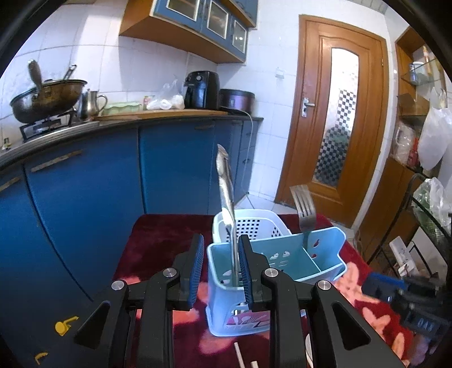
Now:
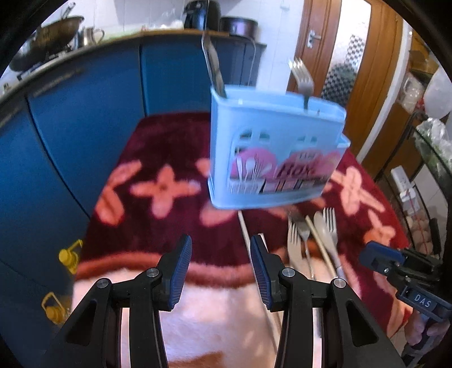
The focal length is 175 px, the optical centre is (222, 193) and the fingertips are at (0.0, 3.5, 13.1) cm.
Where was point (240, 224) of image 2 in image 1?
[236, 354]
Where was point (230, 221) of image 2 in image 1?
[227, 351]
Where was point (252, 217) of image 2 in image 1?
[248, 346]
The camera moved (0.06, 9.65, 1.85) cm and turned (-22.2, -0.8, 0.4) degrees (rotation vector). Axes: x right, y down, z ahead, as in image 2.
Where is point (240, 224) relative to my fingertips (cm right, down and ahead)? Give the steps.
In image 1: (236, 354)
Lens distortion: too large to triangulate
Depth ≈ 21.1 cm
Right of the camera = (x − centre x) × depth / focal length = (240 − 222) × 21.1 / 175 = 2.2 cm
Down from the camera = (y − centre y) × depth / focal length = (224 − 193) × 21.1 / 175 = 3.7 cm
Offset = (right, down, depth) − fingertips = (2.2, 3.7, 21.1) − (0.0, 3.5, 13.1) = (2.2, 0.2, 8.0) cm
Is that point where the fingertips would close? no
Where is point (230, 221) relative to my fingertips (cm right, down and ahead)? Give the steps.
In image 1: (227, 351)
Lens distortion: too large to triangulate
Depth ≈ 21.3 cm
Right of the camera = (x − centre x) × depth / focal length = (230 − 222) × 21.3 / 175 = 1.0 cm
Down from the camera = (y − centre y) × depth / focal length = (221 − 193) × 21.3 / 175 = 3.4 cm
Offset = (right, down, depth) − fingertips = (1.0, 3.4, 21.3) − (0.0, 3.5, 13.1) = (1.0, -0.1, 8.2) cm
Is that point where the fingertips would close? no
